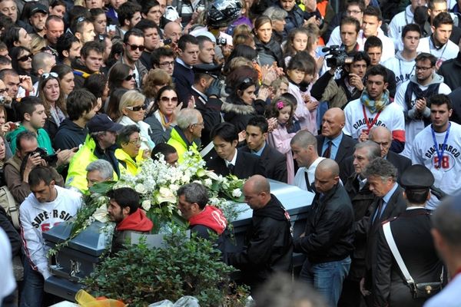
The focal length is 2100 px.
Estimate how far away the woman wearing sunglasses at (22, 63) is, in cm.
2278.1
